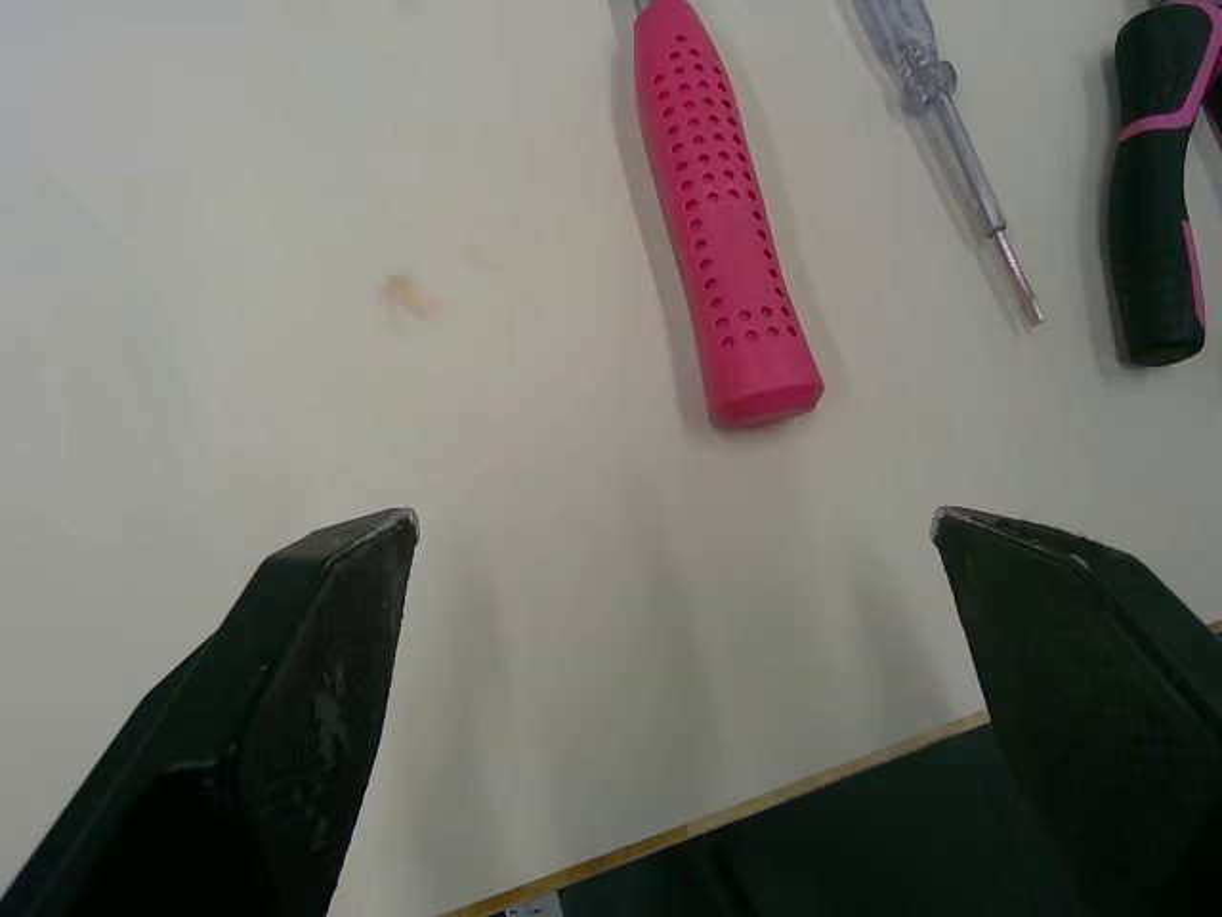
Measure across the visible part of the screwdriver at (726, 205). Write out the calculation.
True size ≈ 2.1 cm
Opposite edges: (667, 220), (762, 197)
Apparent size = √((762 - 667)² + (220 - 197)²) = 98 px
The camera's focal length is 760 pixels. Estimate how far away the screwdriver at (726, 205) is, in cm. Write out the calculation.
Depth = focal length · true size / apparent size = 760 · 2.1 / 98 = 16.3 cm
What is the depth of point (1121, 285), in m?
0.172
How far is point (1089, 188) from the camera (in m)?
0.187
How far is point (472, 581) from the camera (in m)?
0.145
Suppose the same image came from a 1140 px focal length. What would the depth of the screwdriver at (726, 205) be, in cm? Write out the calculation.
Depth = focal length · true size / apparent size = 1140 · 2.1 / 98 = 24.4 cm
